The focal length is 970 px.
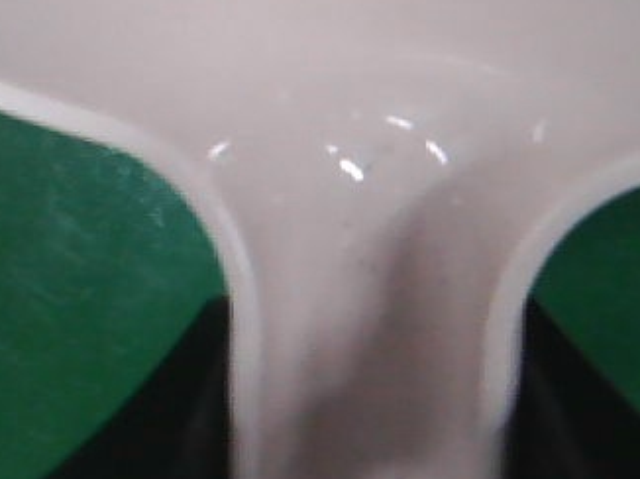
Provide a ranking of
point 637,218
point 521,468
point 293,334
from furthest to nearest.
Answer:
1. point 637,218
2. point 293,334
3. point 521,468

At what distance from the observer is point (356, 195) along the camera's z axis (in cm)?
10.7

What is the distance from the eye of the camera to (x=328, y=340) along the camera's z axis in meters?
0.10

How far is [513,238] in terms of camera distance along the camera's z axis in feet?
0.34

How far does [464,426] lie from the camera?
88 millimetres

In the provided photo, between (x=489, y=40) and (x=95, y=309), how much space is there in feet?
0.35

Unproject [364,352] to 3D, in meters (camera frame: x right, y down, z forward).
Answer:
(0.005, 0.012, 0.107)

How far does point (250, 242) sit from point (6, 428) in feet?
0.45

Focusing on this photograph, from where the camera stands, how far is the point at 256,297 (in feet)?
0.34

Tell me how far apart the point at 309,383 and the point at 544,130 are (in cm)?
3.8

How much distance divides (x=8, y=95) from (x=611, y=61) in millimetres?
69

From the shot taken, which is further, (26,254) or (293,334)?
(26,254)

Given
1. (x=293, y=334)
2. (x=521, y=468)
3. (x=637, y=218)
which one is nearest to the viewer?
(x=521, y=468)

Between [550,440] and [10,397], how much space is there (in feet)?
0.49

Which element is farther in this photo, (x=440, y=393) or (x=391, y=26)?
(x=391, y=26)

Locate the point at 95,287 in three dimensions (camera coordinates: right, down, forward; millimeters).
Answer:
(-42, 9, 189)

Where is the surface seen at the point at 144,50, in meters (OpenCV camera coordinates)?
(-0.021, -0.023, 0.117)

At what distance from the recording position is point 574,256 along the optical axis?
17.6 centimetres

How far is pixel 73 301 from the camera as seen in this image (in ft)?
0.63

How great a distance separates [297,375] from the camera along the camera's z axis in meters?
0.10

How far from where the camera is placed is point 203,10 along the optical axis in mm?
128

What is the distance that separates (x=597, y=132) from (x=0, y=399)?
152 mm
